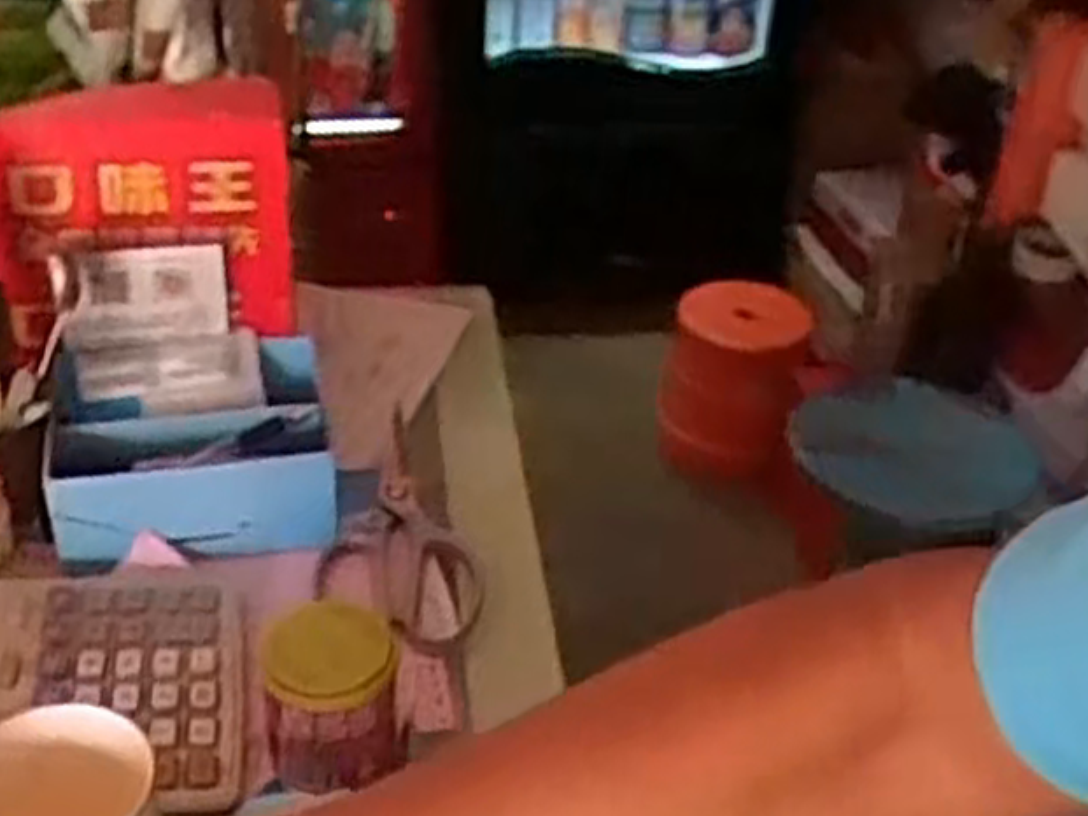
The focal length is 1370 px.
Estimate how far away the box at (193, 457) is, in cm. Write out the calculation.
Opposite edges: (42, 459), (333, 461)
True size ≈ 17.1 cm
Size in the image = sqrt((333 - 42)^2 + (461 - 459)^2) = 291 px
Depth = focal length * true size / size in the image = 1370 * 17.1 / 291 = 80.5 cm
